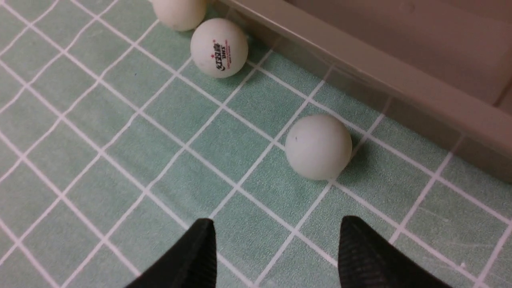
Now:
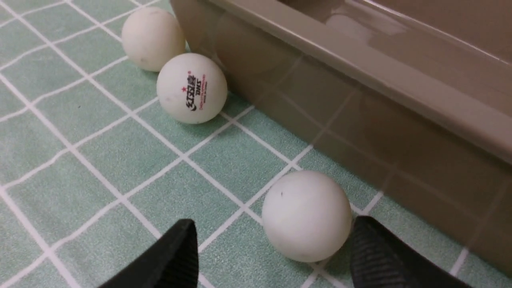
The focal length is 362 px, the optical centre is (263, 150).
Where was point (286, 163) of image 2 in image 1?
[304, 99]
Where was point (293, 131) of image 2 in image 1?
[307, 70]
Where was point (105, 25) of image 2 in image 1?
out of view
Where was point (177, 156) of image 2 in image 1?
[218, 106]
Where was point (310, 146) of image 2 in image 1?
[323, 81]
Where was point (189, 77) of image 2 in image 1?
[215, 45]
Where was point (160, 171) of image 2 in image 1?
[207, 121]
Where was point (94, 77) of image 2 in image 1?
[139, 44]
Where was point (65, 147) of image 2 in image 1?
[135, 111]
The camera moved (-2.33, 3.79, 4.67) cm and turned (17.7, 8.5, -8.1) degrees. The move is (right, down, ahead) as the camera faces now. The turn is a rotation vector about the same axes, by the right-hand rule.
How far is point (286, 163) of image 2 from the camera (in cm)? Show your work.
In image 1: (304, 99)
Lens distortion: small
Without the rotation = (304, 99) rotated by (-17.7, -8.5, 8.1) degrees = (249, 214)
Disparity in y = 214 - 163 = 51 px
Pixels from centre = 214 - 150 = 64 px
Depth = (focal length * move down - pixels from centre * move ahead) / disparity = (362 * 3.79 - 64 * 4.67) / 51 = (1371.98 - 298.88) / 51 = 1073.1 / 51 = 21.0 cm
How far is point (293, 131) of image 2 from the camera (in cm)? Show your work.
In image 1: (307, 70)
Lens distortion: small
Without the rotation = (307, 70) rotated by (-17.7, -8.5, 8.1) degrees = (255, 186)
Disparity in y = 186 - 131 = 55 px
Pixels from centre = 186 - 150 = 36 px
Depth = (focal length * move down - pixels from centre * move ahead) / disparity = (362 * 3.79 - 36 * 4.67) / 55 = (1371.98 - 168.12) / 55 = 1203.86 / 55 = 21.9 cm
